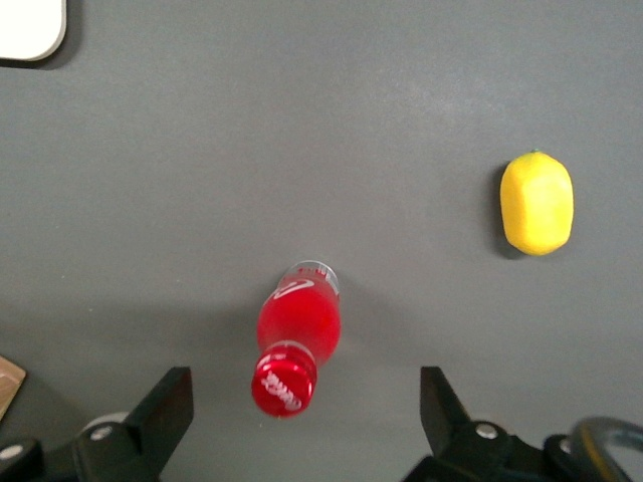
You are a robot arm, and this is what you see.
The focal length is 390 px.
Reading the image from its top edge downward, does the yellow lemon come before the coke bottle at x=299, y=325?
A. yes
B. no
A.
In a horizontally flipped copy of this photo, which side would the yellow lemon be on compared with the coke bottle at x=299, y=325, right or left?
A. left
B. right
A.
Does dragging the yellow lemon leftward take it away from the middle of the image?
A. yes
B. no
B.
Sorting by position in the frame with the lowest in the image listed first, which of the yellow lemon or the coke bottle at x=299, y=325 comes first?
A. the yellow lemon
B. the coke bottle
B.
